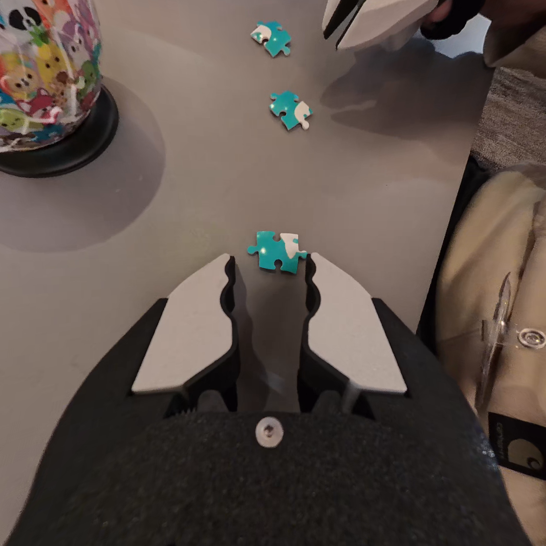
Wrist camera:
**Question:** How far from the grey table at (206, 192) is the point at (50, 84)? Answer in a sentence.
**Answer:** I'd say 83 mm.

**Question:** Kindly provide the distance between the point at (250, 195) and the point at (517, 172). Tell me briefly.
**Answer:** Straight line: 317 mm.

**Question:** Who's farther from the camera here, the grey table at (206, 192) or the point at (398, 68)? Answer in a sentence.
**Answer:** The point at (398, 68) is further.

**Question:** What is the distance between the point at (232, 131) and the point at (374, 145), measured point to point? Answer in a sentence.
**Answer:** My estimate is 113 mm.

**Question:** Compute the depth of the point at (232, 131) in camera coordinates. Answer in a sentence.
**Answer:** It's about 172 mm away.

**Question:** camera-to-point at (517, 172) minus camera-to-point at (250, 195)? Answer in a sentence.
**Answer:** The point at (517, 172) is farther by 99 mm.

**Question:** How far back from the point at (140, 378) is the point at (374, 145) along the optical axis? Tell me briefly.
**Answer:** By about 120 mm.

